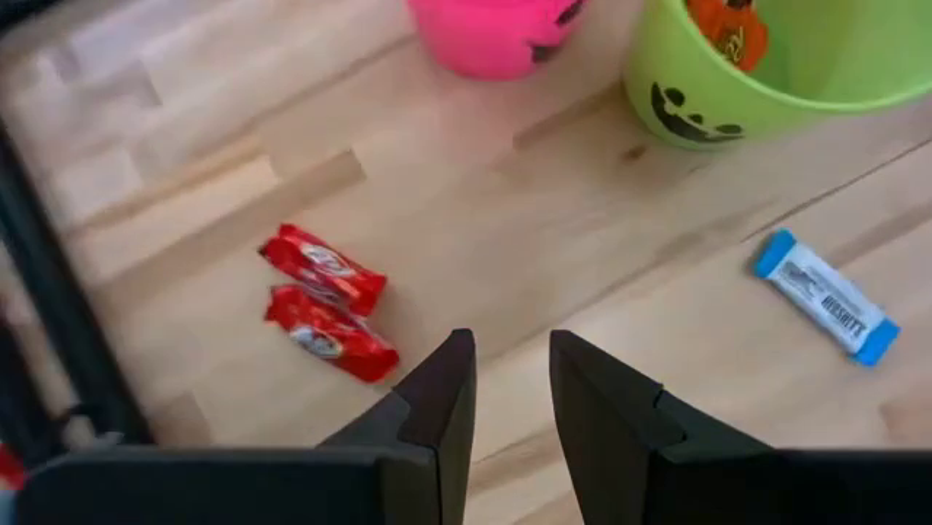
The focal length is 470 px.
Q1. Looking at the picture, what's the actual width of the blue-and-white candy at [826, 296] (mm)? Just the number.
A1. 33

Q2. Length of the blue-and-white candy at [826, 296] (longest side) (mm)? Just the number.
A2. 99

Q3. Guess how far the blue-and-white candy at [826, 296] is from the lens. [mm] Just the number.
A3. 293

